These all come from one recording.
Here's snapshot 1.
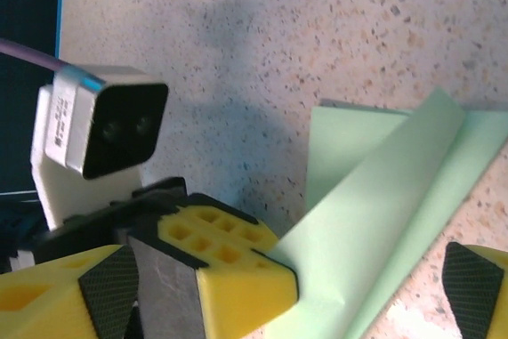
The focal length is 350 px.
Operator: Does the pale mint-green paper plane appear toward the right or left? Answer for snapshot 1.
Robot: Right
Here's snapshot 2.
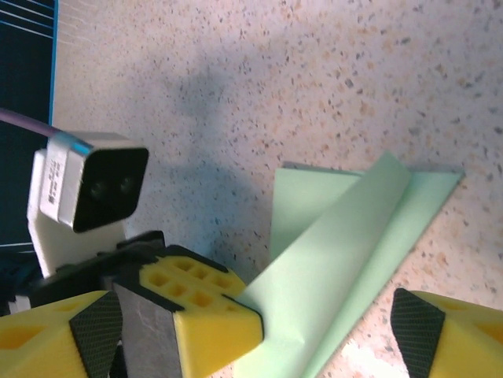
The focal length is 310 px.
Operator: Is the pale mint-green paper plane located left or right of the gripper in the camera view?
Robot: Right
